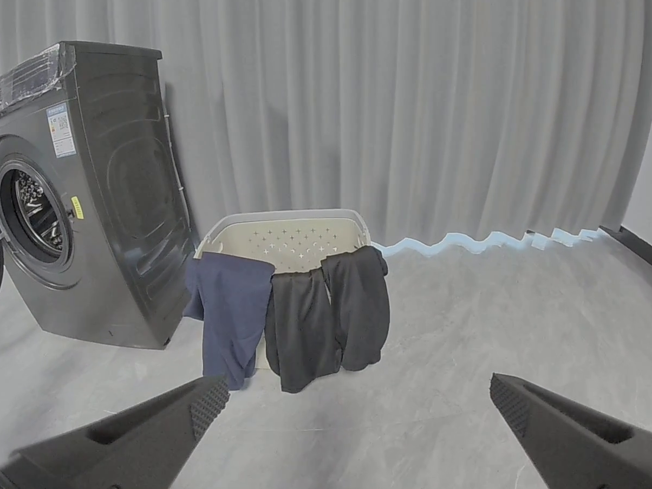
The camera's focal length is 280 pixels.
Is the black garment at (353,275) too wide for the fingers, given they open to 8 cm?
yes
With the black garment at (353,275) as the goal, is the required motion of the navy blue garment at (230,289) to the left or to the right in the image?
right
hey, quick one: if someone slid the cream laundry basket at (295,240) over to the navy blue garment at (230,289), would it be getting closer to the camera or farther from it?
closer
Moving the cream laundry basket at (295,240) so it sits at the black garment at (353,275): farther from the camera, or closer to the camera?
closer
